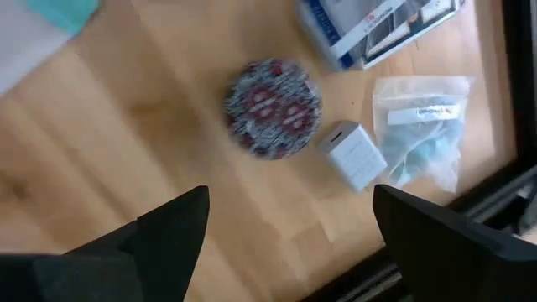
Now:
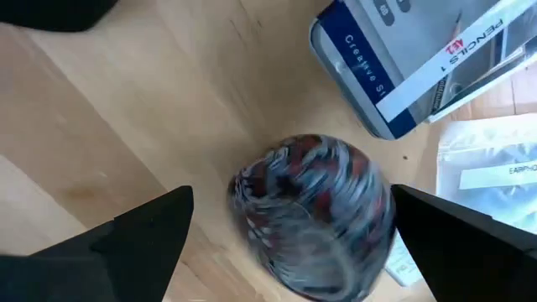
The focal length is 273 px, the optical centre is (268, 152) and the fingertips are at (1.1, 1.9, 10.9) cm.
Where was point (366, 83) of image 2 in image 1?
[325, 34]
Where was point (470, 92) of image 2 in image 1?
[384, 52]
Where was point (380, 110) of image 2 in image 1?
[333, 51]
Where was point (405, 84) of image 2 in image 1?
[346, 37]
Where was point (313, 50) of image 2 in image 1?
[295, 15]
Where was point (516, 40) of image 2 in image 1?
[400, 20]
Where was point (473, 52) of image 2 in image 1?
[379, 23]
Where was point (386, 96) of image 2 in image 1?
[336, 43]
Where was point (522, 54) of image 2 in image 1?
[408, 33]
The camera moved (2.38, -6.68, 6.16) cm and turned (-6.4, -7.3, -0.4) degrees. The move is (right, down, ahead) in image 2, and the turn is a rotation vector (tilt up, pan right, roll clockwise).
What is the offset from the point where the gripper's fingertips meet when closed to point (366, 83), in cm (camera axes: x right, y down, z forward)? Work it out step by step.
Same point in image 1: (325, 34)
Lens distortion: small
With the camera's turn undone = (325, 34) rotated by (6.4, 7.3, 0.4) degrees = (368, -9)
Parallax in y = -9 − 83 = -92 px
Pixels from centre = -9 − 152 = -161 px
Depth = (focal length × move down − pixels from centre × move ahead) ÷ parallax = (273 × (-6.68) − (-161) × 6.16) ÷ (-92) = (-1823.64 − (-991.76)) ÷ (-92) = -831.88 ÷ (-92) = 9.0 cm
Right of the camera = (x − centre x) × depth ÷ focal length = (366 − 268) × 9.0 ÷ 273 = 3.2 cm
Down from the camera = (y − centre y) × depth ÷ focal length = (83 − 152) × 9.0 ÷ 273 = -2.3 cm
From the fingertips = (right, down, depth) − fingertips = (3.2, -2.3, 9.0) − (1.1, 1.9, 10.9) = (2.1, -4.2, -1.9) cm
Would the fingertips close on that exact spot? no
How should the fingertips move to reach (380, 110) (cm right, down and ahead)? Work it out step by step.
Same point in image 1: (333, 51)
Lens distortion: small
With the camera's turn undone = (333, 51) rotated by (6.4, 7.3, 0.4) degrees = (376, 10)
Parallax in y = 10 − 110 = -100 px
Pixels from centre = 10 − 152 = -142 px
Depth = (focal length × move down − pixels from centre × move ahead) ÷ parallax = (273 × (-6.68) − (-142) × 6.16) ÷ (-100) = (-1823.64 − (-874.72)) ÷ (-100) = -948.92 ÷ (-100) = 9.5 cm
Right of the camera = (x − centre x) × depth ÷ focal length = (380 − 268) × 9.5 ÷ 273 = 3.9 cm
Down from the camera = (y − centre y) × depth ÷ focal length = (110 − 152) × 9.5 ÷ 273 = -1.5 cm
From the fingertips = (right, down, depth) − fingertips = (3.9, -1.5, 9.5) − (1.1, 1.9, 10.9) = (2.8, -3.4, -1.4) cm
Would the fingertips close on that exact spot? no
